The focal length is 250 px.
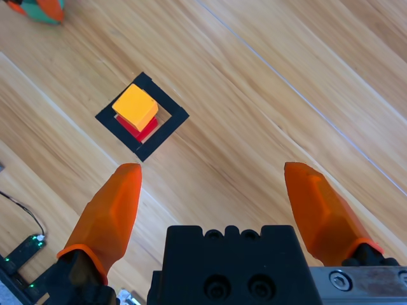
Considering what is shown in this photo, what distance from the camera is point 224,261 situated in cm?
7.1

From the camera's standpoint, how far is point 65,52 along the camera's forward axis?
0.386 meters

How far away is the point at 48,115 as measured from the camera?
0.373 m

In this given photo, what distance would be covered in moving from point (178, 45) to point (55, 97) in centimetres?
20.7

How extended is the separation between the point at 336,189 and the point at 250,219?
5.91 inches

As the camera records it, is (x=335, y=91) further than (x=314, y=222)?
Yes

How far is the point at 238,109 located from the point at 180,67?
115 millimetres

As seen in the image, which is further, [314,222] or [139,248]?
[139,248]

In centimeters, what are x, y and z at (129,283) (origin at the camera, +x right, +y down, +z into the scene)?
(-10.6, 18.2, 35.7)

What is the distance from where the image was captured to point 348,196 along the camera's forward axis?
40.0 cm

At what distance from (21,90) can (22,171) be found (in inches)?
4.91

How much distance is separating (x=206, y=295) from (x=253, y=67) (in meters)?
0.401

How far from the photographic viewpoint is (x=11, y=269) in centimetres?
33.6

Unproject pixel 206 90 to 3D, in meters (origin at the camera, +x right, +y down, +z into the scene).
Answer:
(0.006, -0.109, 0.399)

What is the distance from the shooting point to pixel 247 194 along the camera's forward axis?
15.22 inches

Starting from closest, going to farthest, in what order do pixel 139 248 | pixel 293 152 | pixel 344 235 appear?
pixel 344 235, pixel 139 248, pixel 293 152

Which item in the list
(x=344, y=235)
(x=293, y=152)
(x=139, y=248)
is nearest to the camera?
(x=344, y=235)

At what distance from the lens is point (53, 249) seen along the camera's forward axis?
1.158ft

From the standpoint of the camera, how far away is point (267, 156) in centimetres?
39.6

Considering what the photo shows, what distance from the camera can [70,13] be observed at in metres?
0.394

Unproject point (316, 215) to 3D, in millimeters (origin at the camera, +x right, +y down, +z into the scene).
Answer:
(50, 26, 110)

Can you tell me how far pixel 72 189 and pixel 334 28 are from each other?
0.507 m
